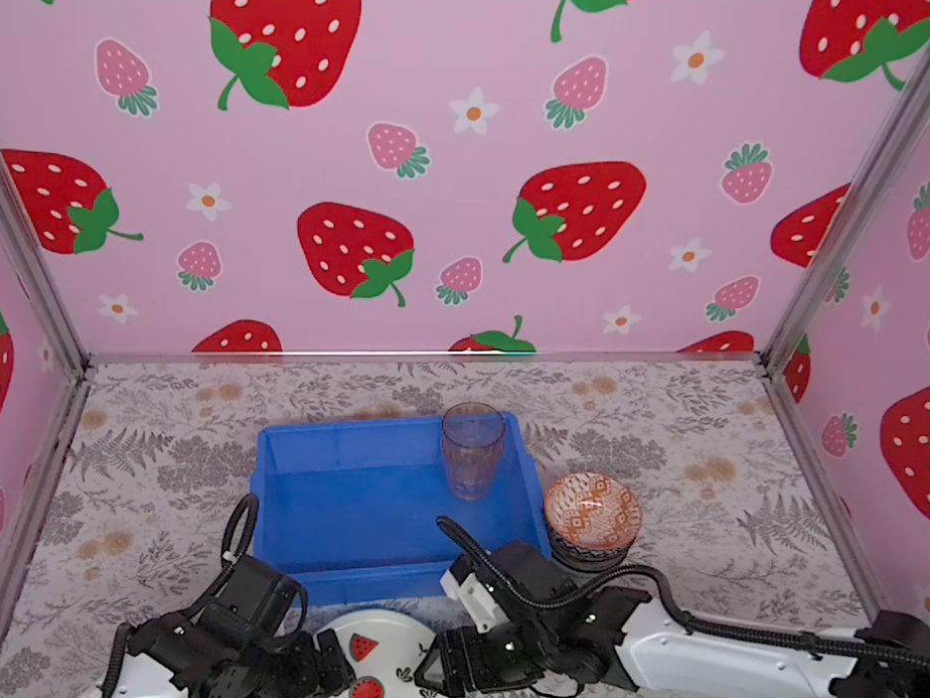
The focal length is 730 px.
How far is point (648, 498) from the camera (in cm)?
106.8
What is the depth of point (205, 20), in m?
0.870
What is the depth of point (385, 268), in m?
1.144
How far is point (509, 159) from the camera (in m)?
1.017
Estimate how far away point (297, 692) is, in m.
0.727
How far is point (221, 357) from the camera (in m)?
1.277
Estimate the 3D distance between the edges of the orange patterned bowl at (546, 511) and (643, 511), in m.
0.119
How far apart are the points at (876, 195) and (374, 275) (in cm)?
70.9
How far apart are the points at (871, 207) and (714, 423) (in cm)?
36.4
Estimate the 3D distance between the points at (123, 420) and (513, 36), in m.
0.782
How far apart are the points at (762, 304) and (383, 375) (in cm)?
63.0
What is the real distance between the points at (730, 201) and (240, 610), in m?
0.893
